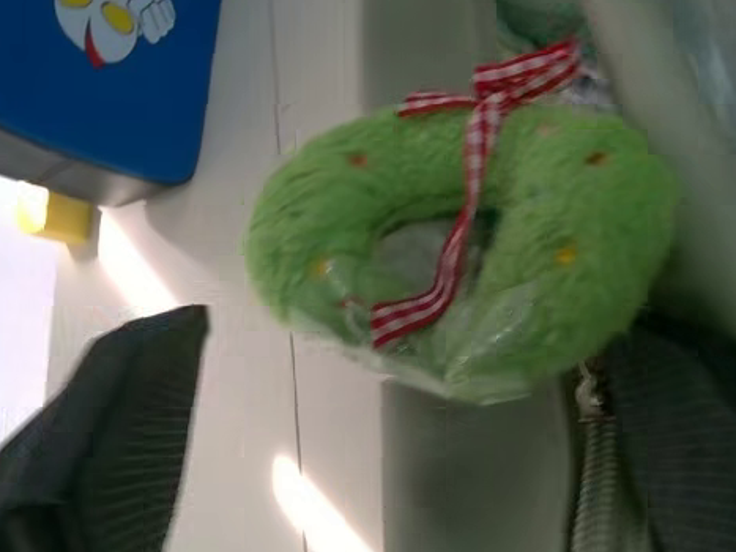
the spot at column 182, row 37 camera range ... 51.0 cm
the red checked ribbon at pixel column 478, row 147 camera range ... 9.0 cm
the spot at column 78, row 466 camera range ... 6.1 cm
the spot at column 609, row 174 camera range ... 8.0 cm
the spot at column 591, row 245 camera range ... 7.6 cm
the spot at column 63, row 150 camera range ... 43.5 cm
